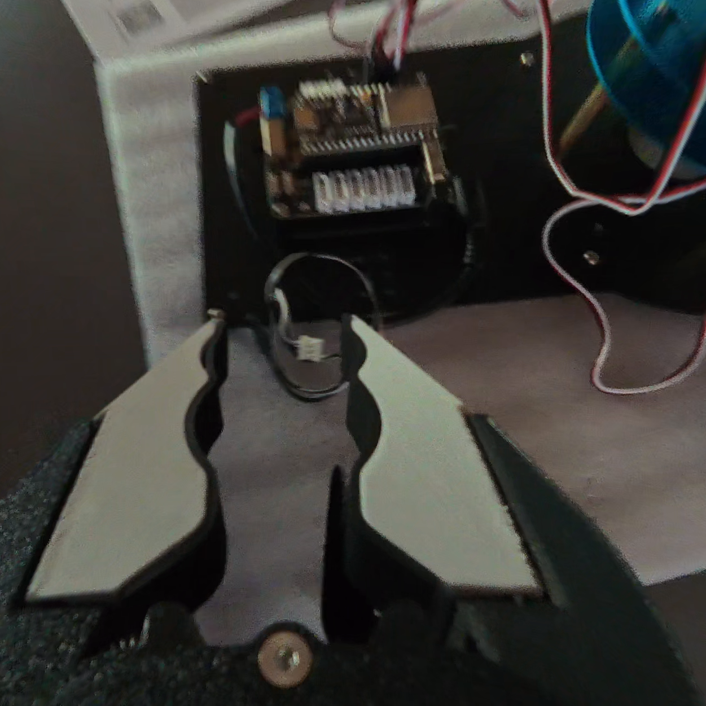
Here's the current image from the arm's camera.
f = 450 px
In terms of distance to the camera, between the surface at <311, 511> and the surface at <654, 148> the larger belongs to the surface at <654, 148>.
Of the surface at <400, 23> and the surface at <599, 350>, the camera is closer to the surface at <400, 23>.
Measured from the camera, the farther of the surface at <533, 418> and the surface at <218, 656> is the surface at <533, 418>.
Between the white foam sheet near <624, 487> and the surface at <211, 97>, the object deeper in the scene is the surface at <211, 97>.
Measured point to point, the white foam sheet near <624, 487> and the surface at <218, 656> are 16.8 cm apart.
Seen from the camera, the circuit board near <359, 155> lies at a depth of 16.9 cm.
